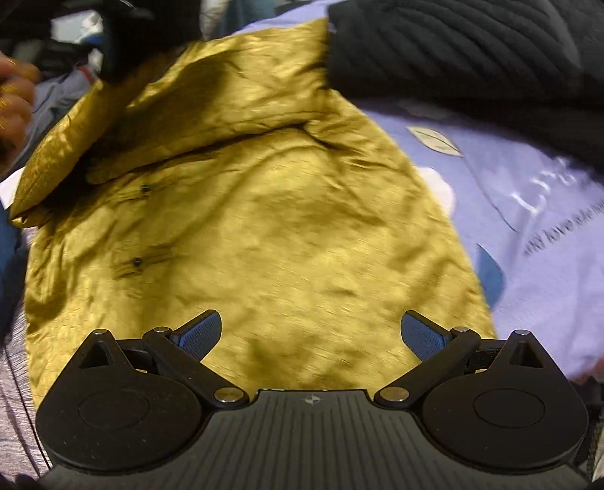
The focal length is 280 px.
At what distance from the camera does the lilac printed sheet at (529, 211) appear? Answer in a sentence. From where the picture was taken, the lilac printed sheet at (529, 211) is about 191 mm away.
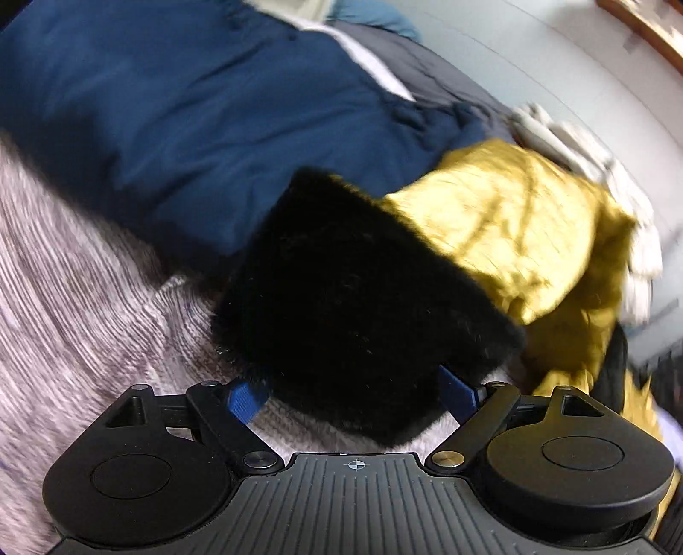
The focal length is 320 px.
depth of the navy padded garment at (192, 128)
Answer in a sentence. The distance from the camera to the navy padded garment at (192, 128) comes out to 148 mm.
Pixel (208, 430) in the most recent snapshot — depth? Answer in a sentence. Pixel (208, 430) in the most recent snapshot sits 72 mm from the camera.
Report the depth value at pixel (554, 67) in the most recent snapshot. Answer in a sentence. As far as I can tell, pixel (554, 67) in the most recent snapshot is 945 mm from the camera.
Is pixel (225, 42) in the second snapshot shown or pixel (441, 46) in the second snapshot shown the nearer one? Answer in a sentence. Of the two, pixel (225, 42) in the second snapshot shown and pixel (441, 46) in the second snapshot shown, the one nearest the camera is pixel (225, 42) in the second snapshot shown.
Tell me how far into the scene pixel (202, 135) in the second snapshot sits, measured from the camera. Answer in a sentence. The estimated depth of pixel (202, 135) in the second snapshot from the camera is 152 mm.
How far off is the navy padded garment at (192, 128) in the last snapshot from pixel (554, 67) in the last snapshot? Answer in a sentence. Pixel (554, 67) in the last snapshot and the navy padded garment at (192, 128) in the last snapshot sit about 1539 mm from each other.
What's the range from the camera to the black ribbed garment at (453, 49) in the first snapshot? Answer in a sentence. Looking through the camera, the black ribbed garment at (453, 49) in the first snapshot is about 177 mm away.
